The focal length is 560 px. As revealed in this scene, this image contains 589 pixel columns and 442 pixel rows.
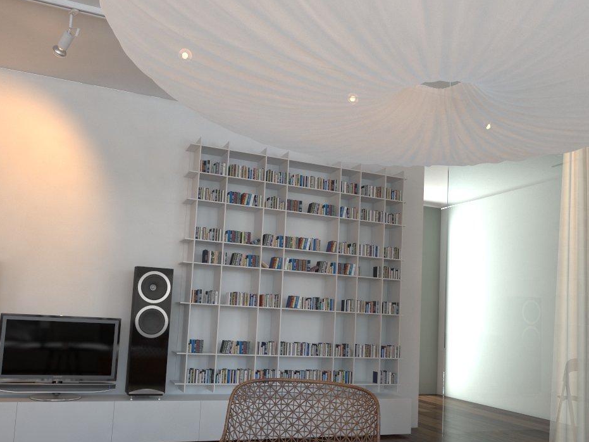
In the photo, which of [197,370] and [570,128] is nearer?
[570,128]

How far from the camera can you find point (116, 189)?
15.0 feet

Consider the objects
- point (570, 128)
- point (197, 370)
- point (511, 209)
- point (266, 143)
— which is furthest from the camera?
point (197, 370)

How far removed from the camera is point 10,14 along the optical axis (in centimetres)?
358

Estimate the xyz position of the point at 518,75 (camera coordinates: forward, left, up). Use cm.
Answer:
(104, -41, 26)

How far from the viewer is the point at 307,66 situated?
1041 millimetres

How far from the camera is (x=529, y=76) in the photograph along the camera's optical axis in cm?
104

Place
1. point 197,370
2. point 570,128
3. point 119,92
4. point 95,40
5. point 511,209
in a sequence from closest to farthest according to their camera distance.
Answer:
point 570,128
point 511,209
point 95,40
point 197,370
point 119,92

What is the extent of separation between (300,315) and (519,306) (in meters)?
2.74

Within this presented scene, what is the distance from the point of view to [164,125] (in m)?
4.79

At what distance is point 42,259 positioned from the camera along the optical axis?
4.27 m

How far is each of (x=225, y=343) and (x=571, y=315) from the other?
289 cm

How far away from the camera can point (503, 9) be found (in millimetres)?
848

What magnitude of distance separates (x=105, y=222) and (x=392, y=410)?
2922 millimetres

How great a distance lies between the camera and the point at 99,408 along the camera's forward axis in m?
3.94

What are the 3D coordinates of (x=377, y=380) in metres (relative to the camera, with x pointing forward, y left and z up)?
(5.00, -0.75, -1.44)

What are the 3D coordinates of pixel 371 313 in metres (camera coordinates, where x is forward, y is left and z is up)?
(5.04, -0.70, -0.84)

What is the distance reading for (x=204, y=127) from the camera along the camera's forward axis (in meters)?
4.92

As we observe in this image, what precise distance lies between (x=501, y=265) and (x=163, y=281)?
2.59 meters

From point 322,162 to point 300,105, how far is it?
13.5 ft

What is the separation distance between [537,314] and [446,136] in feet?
4.37

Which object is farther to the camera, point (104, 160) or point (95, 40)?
point (104, 160)

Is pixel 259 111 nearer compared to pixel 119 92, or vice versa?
pixel 259 111
